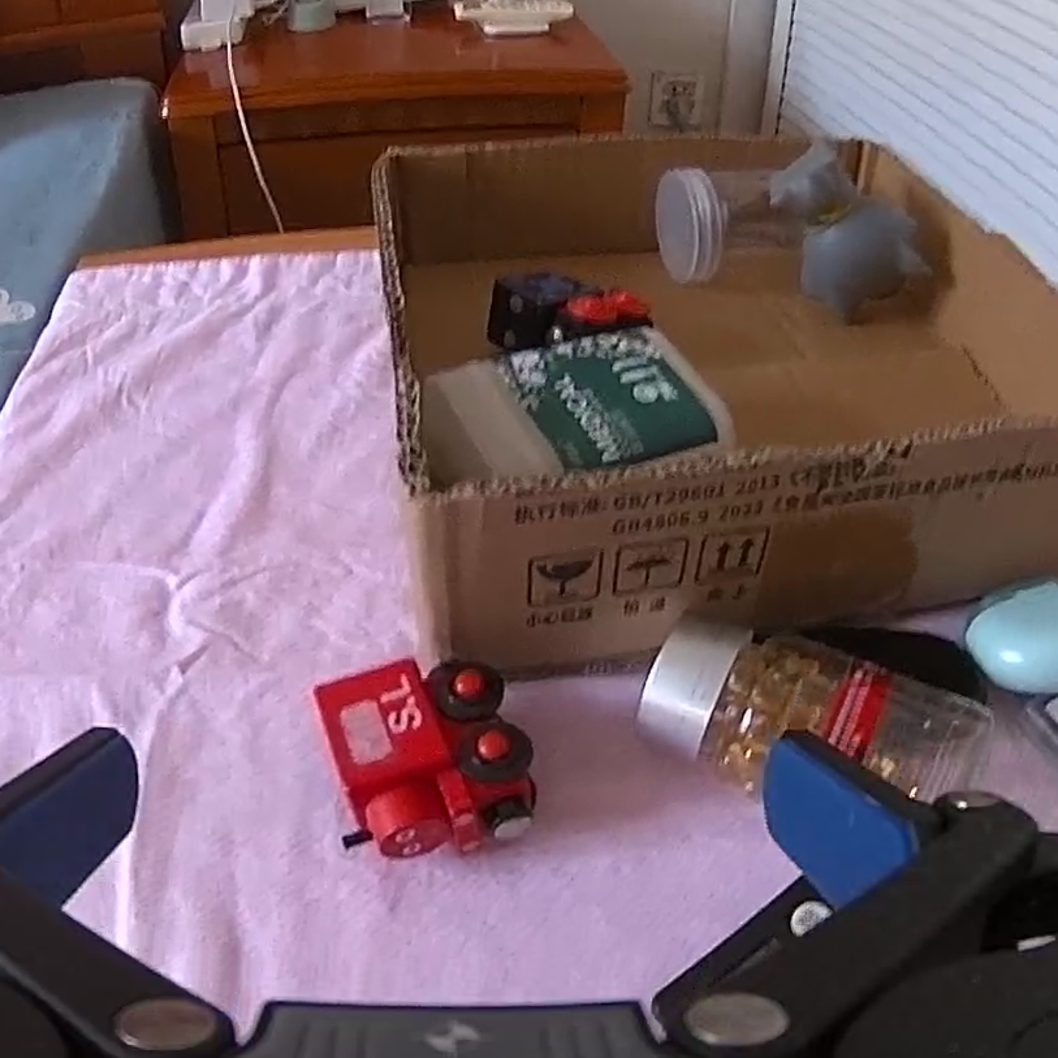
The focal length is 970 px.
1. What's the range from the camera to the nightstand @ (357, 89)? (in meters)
approx. 0.877 m
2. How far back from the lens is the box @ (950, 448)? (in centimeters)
approx. 24.2 cm
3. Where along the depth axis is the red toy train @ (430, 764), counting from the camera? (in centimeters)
approx. 23.4 cm
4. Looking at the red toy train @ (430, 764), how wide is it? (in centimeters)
approx. 4.8 cm
